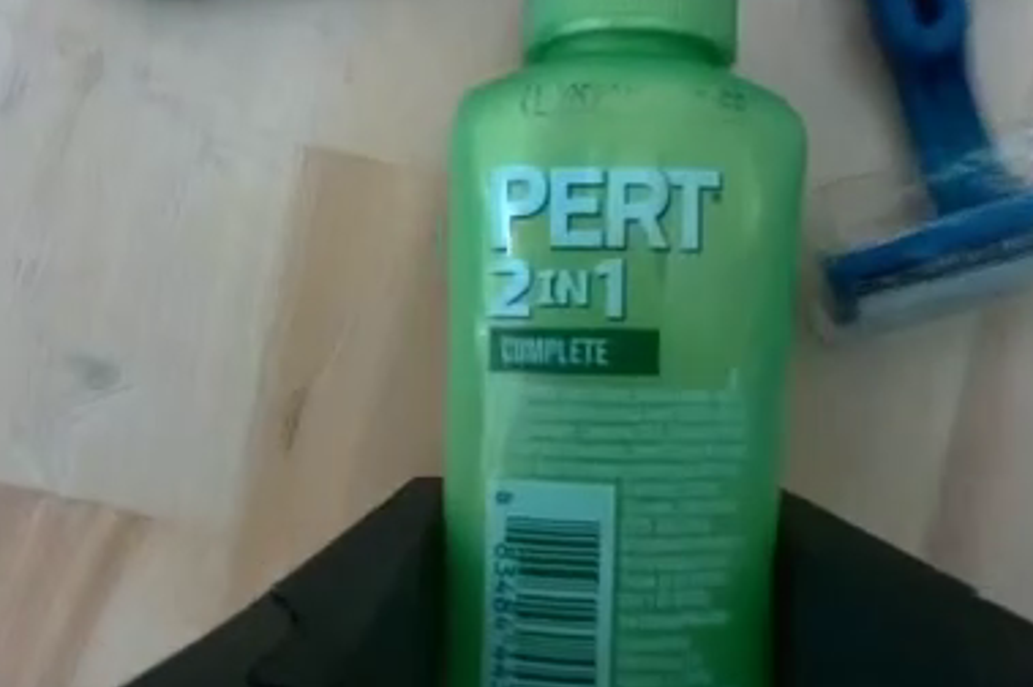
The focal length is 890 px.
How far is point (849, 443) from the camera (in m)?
0.121
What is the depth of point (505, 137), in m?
0.082
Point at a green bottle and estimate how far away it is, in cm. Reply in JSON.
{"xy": [625, 151], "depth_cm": 7.9}
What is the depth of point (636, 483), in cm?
8.0
